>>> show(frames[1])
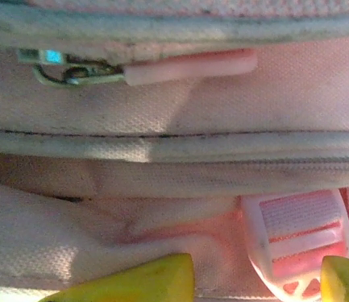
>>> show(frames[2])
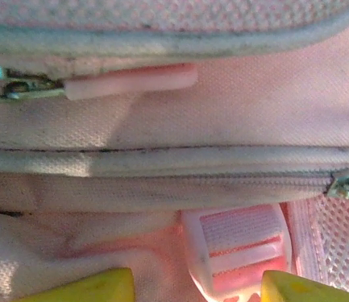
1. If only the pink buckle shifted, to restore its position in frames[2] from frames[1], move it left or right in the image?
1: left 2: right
1: left
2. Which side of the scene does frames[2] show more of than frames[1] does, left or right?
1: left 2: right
2: right
